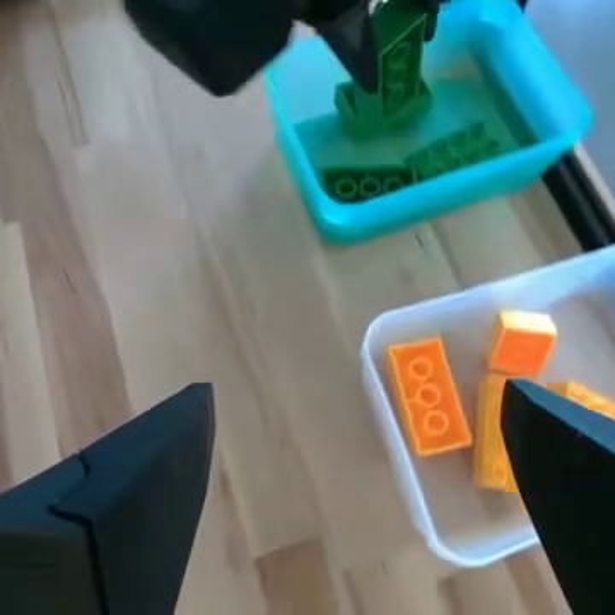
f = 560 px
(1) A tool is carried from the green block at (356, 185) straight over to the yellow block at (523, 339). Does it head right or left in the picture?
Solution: right
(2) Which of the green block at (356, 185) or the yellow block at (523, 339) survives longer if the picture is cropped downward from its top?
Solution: the yellow block
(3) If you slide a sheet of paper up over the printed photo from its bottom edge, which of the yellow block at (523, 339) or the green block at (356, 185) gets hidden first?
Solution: the yellow block
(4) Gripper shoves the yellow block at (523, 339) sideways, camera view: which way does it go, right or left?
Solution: right
